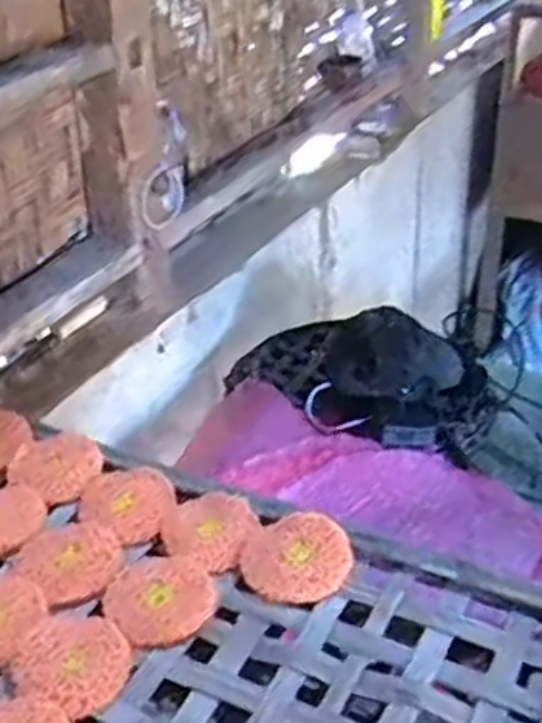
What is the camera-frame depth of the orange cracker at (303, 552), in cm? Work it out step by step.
Edge pixels: (238, 560), (354, 559)
True size across the line of sight ≈ 8.6 cm
Size in the image = √((354 - 238)² + (560 - 559)²) = 116 px
Focal length ≈ 960 px
Depth = focal length × true size / size in the image = 960 × 8.6 / 116 = 71.2 cm
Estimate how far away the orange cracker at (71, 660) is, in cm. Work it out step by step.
Edge pixels: (9, 665), (133, 665)
True size across the line of sight ≈ 8.4 cm
Size in the image = 133 - 9 = 124 px
Depth = focal length × true size / size in the image = 960 × 8.4 / 124 = 65.0 cm
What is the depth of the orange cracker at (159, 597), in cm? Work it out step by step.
Edge pixels: (100, 600), (217, 600)
True size across the line of sight ≈ 8.5 cm
Size in the image = 217 - 100 = 117 px
Depth = focal length × true size / size in the image = 960 × 8.5 / 117 = 69.7 cm
